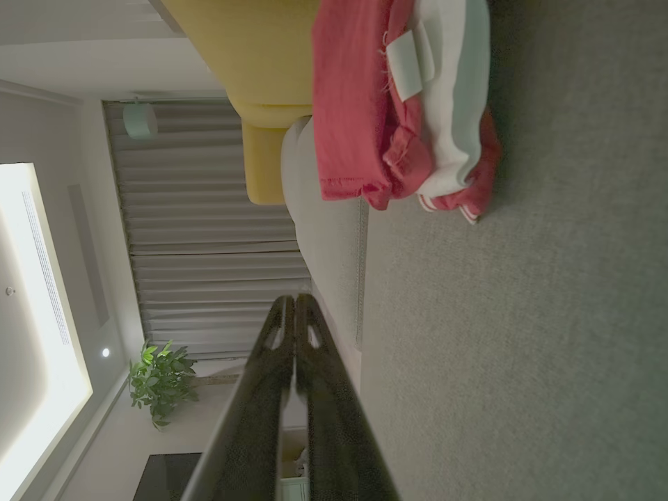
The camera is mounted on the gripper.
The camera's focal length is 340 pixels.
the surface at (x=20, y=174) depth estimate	2.27m
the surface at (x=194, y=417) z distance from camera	3.07m
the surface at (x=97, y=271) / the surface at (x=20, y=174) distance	1.30m
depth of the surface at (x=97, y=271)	3.30m
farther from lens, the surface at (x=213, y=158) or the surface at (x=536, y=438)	The surface at (x=213, y=158)
